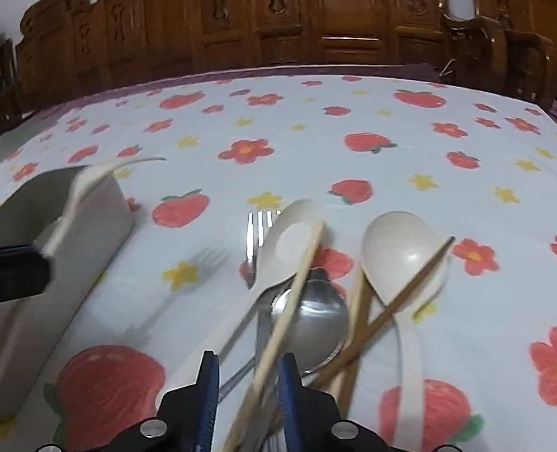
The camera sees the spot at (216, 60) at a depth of 1208 millimetres.
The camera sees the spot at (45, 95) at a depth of 1462 millimetres.
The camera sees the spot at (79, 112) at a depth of 668 millimetres.
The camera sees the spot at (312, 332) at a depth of 160 millimetres.
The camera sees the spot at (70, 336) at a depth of 186 millimetres.
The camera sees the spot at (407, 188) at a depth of 274 millimetres.
